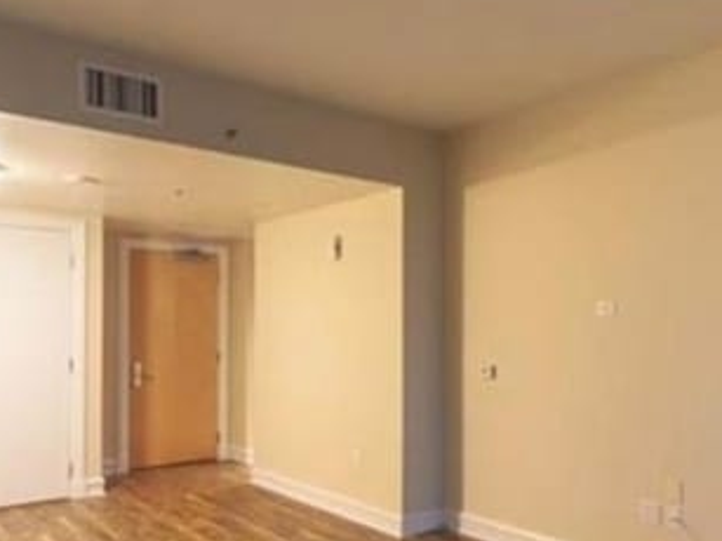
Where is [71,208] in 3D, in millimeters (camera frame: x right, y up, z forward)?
(-2192, 477, 5976)

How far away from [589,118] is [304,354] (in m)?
2.85

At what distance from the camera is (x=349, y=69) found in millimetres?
4099

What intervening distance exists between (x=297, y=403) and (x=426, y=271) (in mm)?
1639

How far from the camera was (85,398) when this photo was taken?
6261 millimetres

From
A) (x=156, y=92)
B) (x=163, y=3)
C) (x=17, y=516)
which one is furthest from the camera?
(x=17, y=516)

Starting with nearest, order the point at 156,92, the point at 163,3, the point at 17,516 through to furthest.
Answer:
the point at 163,3 < the point at 156,92 < the point at 17,516

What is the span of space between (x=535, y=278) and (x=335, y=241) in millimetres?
1677

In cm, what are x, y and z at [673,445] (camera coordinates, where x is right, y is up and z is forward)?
(154, -86, 399)

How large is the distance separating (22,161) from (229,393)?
409 cm

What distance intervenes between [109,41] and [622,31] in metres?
2.36

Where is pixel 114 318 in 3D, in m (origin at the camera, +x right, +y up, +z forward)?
(-2.24, -0.43, 7.19)

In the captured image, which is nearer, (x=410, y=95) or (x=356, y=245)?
(x=410, y=95)

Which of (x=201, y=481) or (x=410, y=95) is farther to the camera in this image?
(x=201, y=481)

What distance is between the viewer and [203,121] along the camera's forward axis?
4.10 meters

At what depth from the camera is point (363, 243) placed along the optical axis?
5564 mm

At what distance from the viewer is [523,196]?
4860 mm

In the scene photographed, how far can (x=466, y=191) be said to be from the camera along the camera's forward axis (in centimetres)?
528

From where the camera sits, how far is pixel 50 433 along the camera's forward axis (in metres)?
6.09

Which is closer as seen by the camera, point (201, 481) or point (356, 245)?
point (356, 245)

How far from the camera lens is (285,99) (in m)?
4.53

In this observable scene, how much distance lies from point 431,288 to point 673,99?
2016 mm

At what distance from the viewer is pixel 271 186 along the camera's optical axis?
5170 mm
